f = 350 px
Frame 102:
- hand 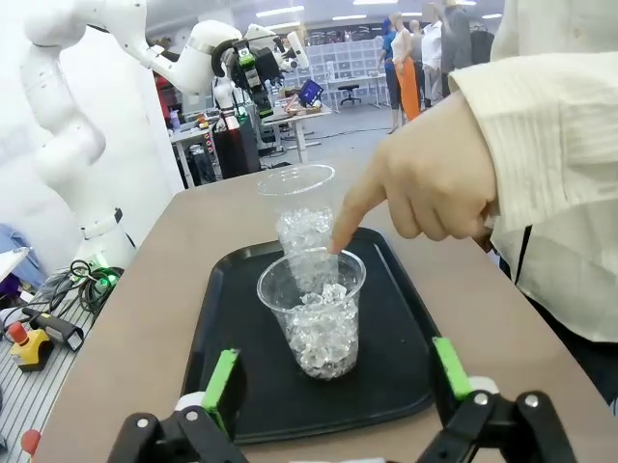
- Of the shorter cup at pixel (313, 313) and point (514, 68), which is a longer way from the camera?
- The shorter cup at pixel (313, 313)
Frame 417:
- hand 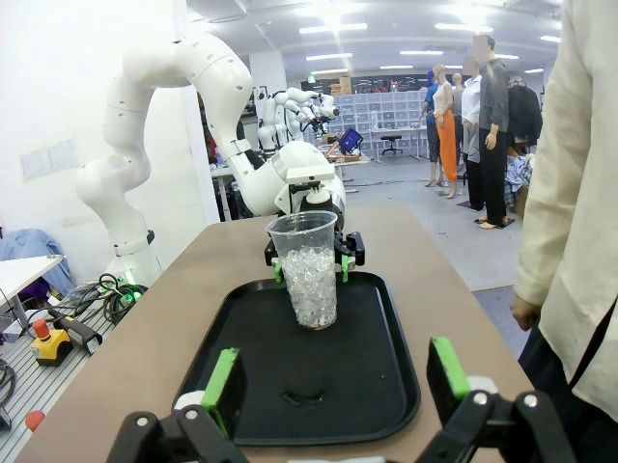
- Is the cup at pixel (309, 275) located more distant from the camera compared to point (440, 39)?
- No
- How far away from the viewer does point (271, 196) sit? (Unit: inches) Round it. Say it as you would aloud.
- Twenty-six inches
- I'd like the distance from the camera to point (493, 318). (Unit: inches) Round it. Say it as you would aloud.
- Seventy-two inches
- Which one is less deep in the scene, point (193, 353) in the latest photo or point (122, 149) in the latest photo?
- Point (193, 353) in the latest photo
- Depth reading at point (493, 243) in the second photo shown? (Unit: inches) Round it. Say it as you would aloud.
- One hundred nine inches
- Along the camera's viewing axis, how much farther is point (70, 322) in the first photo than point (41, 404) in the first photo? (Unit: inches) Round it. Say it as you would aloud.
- Eight inches
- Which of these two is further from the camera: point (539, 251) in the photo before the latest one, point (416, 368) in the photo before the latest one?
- Point (539, 251) in the photo before the latest one
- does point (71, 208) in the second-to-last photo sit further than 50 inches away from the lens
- No
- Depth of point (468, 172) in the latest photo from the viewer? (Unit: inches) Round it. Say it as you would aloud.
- One hundred forty-one inches
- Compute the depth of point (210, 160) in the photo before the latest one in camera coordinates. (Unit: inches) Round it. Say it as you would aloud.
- One hundred thirty-six inches
